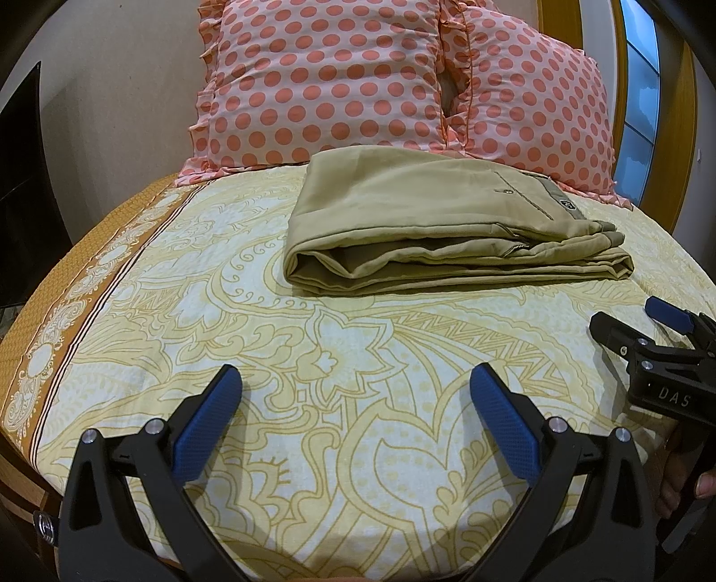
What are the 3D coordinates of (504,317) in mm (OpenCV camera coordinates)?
(86, 14, 143)

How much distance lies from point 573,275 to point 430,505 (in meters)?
0.199

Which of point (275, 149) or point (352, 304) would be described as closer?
point (352, 304)

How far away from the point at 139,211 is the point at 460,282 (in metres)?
0.435

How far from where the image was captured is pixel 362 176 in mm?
259

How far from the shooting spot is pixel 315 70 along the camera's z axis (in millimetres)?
330

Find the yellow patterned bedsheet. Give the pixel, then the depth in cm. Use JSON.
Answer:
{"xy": [358, 340], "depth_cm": 13.2}

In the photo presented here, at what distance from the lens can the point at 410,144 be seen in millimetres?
395

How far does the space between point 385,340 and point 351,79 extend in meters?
0.424

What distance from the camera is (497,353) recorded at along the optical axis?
0.407 ft

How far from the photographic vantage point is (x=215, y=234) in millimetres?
220

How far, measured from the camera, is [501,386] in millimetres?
87

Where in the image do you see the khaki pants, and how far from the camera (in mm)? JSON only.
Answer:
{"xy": [448, 228], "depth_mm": 150}

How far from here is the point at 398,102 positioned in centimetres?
36.5

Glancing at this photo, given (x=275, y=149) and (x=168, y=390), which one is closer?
(x=168, y=390)

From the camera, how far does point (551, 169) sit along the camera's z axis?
390mm

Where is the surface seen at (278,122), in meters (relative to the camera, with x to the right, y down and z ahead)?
(-0.122, -0.268, 0.360)

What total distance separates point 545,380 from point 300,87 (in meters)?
0.473

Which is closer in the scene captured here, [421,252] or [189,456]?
[189,456]
